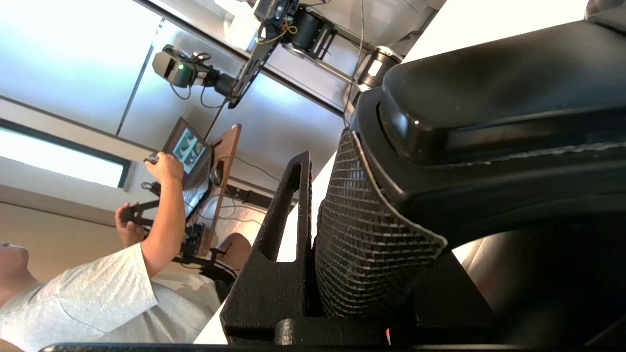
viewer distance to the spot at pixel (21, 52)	1.22 m
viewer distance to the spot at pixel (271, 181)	1.80 m
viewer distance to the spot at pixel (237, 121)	1.60 m
